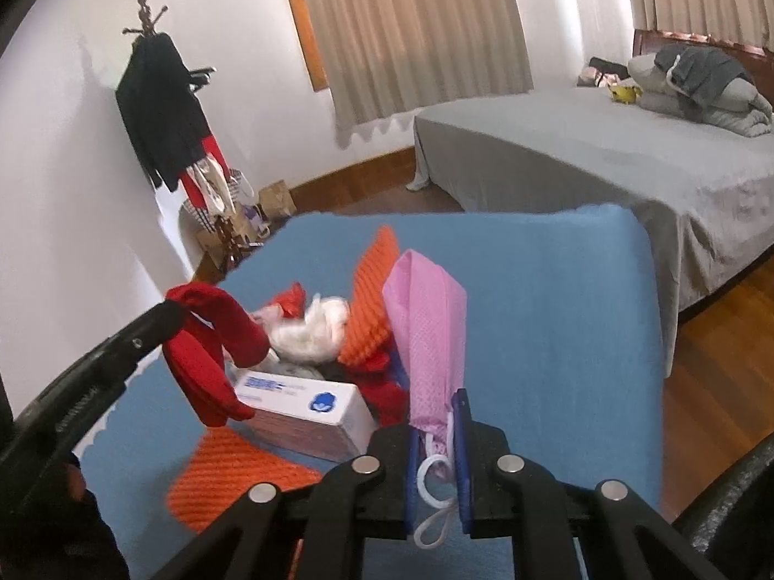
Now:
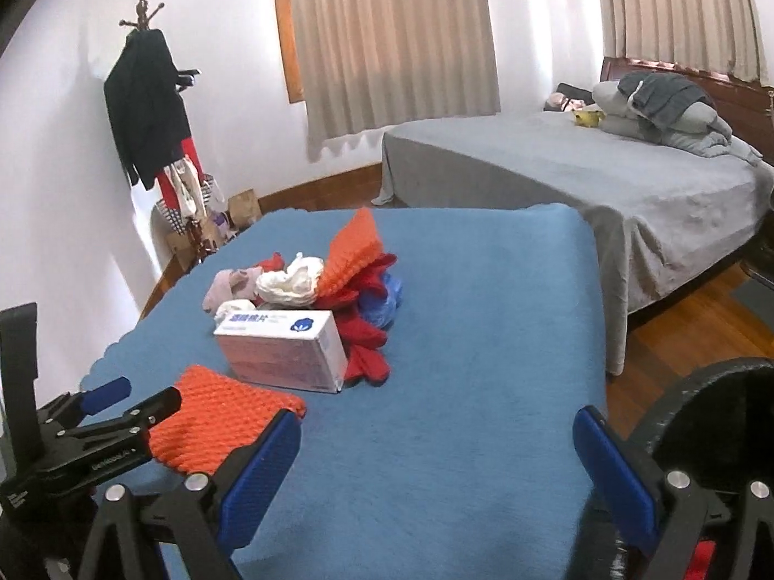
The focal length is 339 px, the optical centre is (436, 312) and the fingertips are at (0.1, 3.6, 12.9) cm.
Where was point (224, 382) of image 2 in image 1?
[246, 450]
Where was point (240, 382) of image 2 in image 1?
[264, 450]
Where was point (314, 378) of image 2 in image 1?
[341, 454]
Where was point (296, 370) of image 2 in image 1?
[321, 446]
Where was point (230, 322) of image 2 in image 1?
[245, 388]
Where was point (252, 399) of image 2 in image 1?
[278, 474]
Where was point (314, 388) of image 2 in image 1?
[342, 460]
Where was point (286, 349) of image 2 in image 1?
[308, 428]
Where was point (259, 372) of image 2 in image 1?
[282, 440]
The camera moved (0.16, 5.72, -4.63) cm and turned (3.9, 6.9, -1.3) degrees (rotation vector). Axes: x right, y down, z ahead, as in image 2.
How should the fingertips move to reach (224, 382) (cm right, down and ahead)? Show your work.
Same point in image 1: (246, 450)
Lens distortion: too large to triangulate
Depth by eye ≈ 23.6 cm
Right of the camera ≈ -17.6 cm
Down from the camera ≈ 5.8 cm
From the fingertips = (right, down, depth) - fingertips = (-17.6, 5.8, 23.6) - (0.1, 3.6, 12.9) = (-17.7, 2.2, 10.7) cm
Is that point where the fingertips would close? no
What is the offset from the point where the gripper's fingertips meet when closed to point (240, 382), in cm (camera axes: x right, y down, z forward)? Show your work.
Same point in image 1: (264, 450)
Lens distortion: too large to triangulate
Depth by eye ≈ 23.4 cm
Right of the camera ≈ -15.7 cm
Down from the camera ≈ 5.6 cm
From the fingertips = (right, down, depth) - fingertips = (-15.7, 5.6, 23.4) - (0.1, 3.6, 12.9) = (-15.8, 2.0, 10.5) cm
Is that point where the fingertips would close? no
